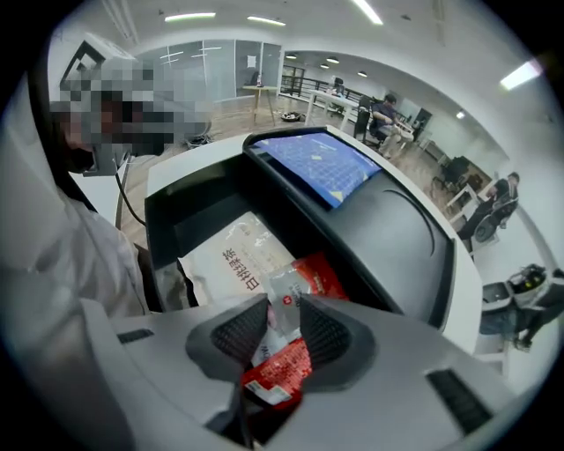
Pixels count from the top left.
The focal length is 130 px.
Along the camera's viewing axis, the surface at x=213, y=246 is 5 inches out.
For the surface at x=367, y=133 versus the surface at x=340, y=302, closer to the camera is the surface at x=340, y=302.
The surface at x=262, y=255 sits 5 inches from the camera.
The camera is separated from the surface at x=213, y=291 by 4 inches.
